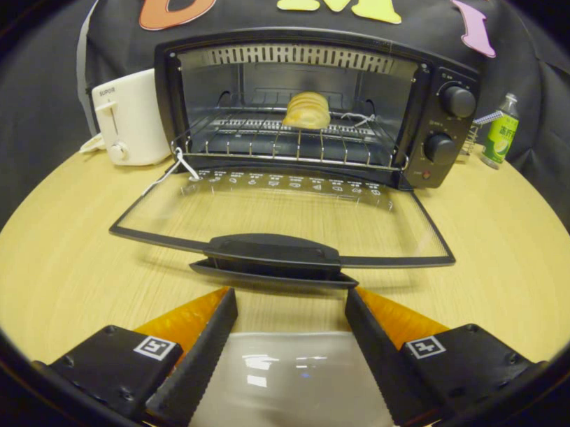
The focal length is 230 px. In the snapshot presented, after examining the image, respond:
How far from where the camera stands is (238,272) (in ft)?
0.47

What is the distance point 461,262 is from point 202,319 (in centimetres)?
22.6

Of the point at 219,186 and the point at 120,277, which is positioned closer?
the point at 120,277

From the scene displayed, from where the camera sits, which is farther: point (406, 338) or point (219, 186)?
point (219, 186)

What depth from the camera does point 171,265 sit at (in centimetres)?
17.5

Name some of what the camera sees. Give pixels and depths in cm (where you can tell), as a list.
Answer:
- oven (315, 107): 21.7 cm
- door handle (273, 254): 14.0 cm
- white bowl (294, 384)
- rack (287, 139)
- table (49, 265)

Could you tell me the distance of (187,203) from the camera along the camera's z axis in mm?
238

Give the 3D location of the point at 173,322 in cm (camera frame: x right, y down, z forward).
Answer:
(-5.9, 6.7, 9.5)

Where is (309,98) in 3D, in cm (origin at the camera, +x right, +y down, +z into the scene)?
(2.8, -15.7, 23.6)

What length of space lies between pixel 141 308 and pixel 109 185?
234 mm

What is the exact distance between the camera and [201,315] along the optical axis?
10.8 centimetres

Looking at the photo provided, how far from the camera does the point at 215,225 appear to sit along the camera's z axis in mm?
213

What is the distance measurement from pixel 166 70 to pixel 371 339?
30.5 cm

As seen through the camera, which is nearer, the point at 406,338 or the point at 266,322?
the point at 406,338

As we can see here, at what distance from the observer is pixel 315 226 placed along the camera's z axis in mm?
214

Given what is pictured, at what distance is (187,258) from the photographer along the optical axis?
183mm

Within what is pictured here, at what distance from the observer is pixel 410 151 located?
203 mm

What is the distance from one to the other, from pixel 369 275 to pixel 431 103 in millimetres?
194
